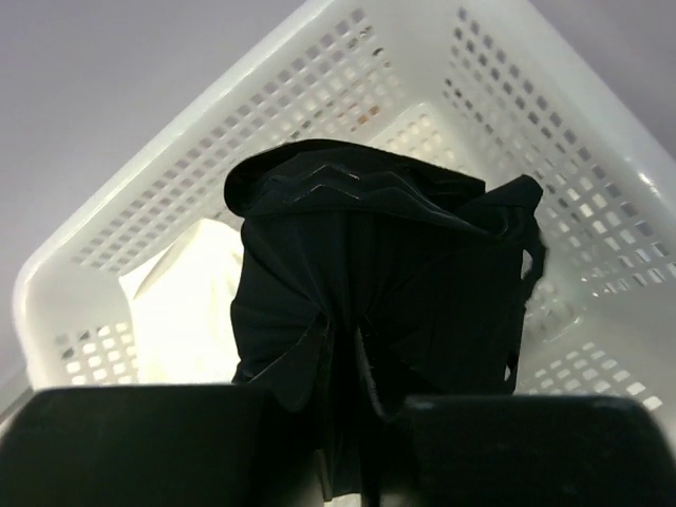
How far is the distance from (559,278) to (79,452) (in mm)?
275

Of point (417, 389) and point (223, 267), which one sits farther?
point (223, 267)

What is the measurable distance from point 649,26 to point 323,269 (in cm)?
17.7

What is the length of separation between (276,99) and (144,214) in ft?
0.381

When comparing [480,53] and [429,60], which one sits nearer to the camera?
[480,53]

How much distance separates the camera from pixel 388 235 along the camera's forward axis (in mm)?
136

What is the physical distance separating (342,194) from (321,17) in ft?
0.460

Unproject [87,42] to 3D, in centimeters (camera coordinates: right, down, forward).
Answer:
(-12.8, -10.7, 20.3)

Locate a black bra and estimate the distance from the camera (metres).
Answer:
[391, 275], 0.136 metres

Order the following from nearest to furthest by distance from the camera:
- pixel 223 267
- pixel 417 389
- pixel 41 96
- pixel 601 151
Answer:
pixel 417 389 → pixel 601 151 → pixel 41 96 → pixel 223 267

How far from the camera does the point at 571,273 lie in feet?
0.815

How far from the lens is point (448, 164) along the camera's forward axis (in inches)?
11.29

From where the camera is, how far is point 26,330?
0.269 metres

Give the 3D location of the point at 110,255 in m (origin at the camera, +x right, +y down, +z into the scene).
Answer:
(-0.164, -0.004, 0.287)

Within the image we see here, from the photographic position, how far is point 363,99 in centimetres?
28.7

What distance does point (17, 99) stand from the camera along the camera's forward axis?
205 mm

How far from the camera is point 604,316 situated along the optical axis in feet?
0.780

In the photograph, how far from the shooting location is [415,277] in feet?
0.465
